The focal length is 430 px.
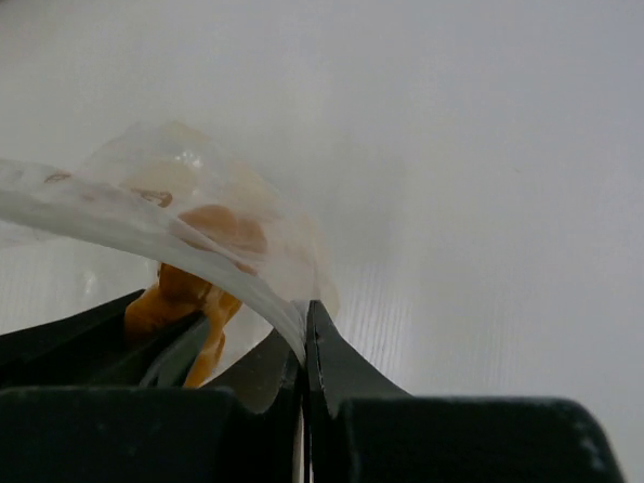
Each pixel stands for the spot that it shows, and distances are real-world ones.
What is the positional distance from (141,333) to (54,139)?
0.798 ft

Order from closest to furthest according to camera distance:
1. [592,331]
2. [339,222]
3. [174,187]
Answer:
1. [174,187]
2. [339,222]
3. [592,331]

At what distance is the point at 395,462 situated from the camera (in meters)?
0.030

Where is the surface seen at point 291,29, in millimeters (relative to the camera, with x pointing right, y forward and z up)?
(-24, 342, 170)

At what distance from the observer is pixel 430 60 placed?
357mm

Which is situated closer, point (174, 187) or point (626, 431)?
point (174, 187)

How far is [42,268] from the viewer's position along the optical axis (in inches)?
11.73

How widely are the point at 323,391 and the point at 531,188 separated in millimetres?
342

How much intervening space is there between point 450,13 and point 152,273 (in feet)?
1.062

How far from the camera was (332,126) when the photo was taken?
1.112 feet

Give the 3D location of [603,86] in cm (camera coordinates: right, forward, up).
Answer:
(25.0, 38.0, 13.8)

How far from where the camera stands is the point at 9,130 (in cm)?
30.4

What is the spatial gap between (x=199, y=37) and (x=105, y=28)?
2.77 inches

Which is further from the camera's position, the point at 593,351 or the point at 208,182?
the point at 593,351

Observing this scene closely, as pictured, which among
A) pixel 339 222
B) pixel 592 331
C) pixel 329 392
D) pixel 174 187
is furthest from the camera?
pixel 592 331

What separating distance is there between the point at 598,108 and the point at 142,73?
0.385m

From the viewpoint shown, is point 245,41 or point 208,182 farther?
point 245,41

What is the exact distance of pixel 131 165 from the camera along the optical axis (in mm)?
307

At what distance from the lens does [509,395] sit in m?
0.337

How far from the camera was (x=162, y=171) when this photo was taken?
311 millimetres

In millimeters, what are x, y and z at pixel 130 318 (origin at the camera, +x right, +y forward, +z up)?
(-63, 138, -26)

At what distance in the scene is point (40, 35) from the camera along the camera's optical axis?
314 millimetres
